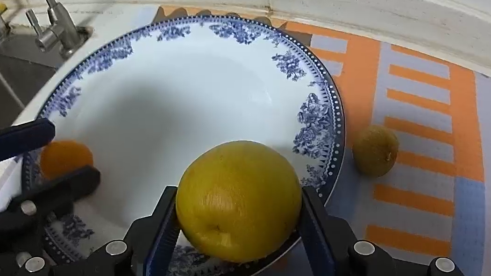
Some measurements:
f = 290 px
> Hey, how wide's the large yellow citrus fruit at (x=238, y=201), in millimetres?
45 mm
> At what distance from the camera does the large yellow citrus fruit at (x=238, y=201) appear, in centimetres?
8.9 cm
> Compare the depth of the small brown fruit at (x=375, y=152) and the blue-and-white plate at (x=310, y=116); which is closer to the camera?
The small brown fruit
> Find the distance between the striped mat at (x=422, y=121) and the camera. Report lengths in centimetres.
16.3 cm
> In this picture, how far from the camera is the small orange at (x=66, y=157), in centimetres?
14.6 cm
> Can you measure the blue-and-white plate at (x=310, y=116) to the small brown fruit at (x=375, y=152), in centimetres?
4.4 cm
